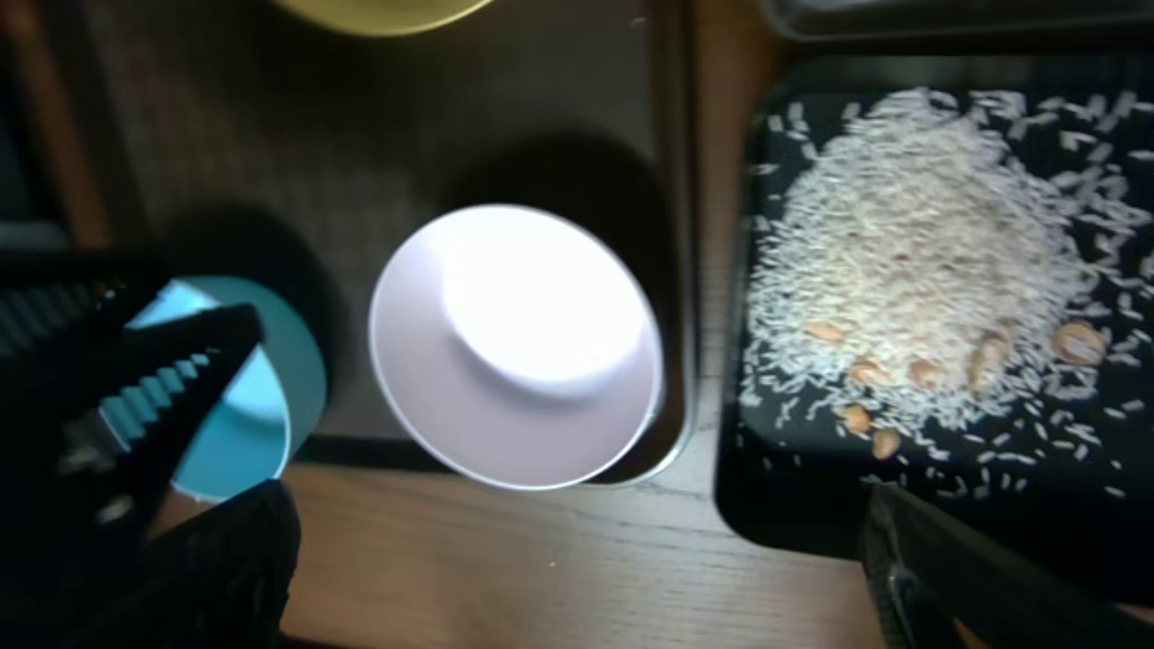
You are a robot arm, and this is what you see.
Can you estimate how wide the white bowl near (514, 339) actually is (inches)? About 4.7 in.
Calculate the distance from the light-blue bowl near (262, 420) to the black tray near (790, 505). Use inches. About 11.4 in.
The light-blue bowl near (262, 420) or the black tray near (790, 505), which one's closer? The black tray.
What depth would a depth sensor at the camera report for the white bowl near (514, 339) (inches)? About 10.8 in.
